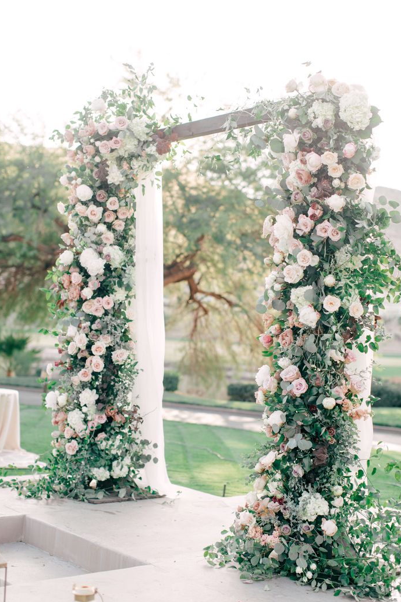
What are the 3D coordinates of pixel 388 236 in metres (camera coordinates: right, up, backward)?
(0.98, 0.34, -3.74)

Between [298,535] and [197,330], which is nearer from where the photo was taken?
[298,535]

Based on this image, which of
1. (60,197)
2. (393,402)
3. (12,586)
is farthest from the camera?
(393,402)

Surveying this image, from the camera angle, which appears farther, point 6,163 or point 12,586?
point 6,163

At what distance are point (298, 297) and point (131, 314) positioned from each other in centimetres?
198

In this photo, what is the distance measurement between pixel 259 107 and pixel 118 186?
1.70 meters

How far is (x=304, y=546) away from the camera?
336 centimetres

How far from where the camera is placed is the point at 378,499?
347 cm

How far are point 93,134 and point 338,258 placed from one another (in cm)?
244

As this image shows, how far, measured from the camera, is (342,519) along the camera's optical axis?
3.42 m

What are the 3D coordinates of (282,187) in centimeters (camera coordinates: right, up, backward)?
(42, 58, -365)

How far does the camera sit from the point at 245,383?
1873 cm

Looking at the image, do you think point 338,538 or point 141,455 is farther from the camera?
point 141,455

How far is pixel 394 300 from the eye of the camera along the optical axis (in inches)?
139

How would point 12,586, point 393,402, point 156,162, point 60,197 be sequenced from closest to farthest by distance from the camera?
point 12,586 < point 156,162 < point 60,197 < point 393,402

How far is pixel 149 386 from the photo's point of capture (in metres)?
5.12

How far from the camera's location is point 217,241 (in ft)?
46.2

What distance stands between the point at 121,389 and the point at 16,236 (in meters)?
10.8

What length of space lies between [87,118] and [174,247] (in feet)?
31.9

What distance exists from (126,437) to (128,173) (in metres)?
1.87

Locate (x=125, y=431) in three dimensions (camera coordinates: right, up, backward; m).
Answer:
(-0.53, -0.93, -5.09)

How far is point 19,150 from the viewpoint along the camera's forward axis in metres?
14.5

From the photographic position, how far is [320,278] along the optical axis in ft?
11.5
